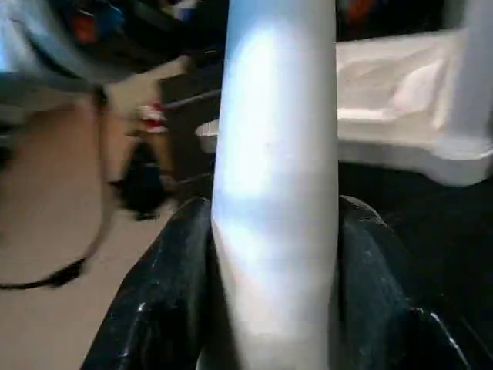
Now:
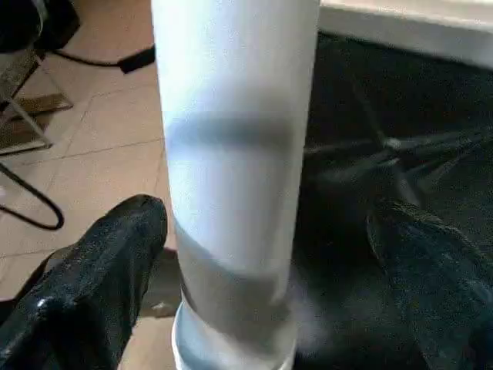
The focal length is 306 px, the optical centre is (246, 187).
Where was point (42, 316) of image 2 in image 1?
on the gripper
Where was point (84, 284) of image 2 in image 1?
on the gripper
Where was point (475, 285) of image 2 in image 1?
on the gripper
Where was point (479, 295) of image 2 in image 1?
on the gripper
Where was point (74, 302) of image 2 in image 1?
on the gripper
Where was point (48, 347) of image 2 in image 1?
on the gripper
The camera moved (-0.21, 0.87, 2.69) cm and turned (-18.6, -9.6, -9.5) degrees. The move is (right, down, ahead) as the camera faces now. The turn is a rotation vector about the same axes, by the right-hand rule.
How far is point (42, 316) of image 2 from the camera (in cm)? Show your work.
Same point in image 1: it moves with the camera, so can't triangulate
Estimated depth ≈ 5.3 cm
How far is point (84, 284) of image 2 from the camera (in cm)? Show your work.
Same point in image 1: it moves with the camera, so can't triangulate
Estimated depth ≈ 5.9 cm
